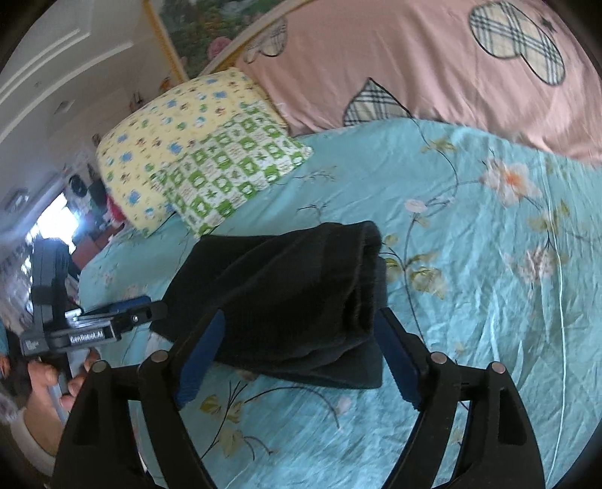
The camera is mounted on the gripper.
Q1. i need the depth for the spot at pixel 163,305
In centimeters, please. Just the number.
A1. 19.6

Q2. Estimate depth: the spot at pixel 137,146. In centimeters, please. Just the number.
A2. 45.6

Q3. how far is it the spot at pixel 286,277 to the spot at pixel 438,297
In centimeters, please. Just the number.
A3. 13.9

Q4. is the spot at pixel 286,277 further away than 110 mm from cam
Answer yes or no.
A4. yes

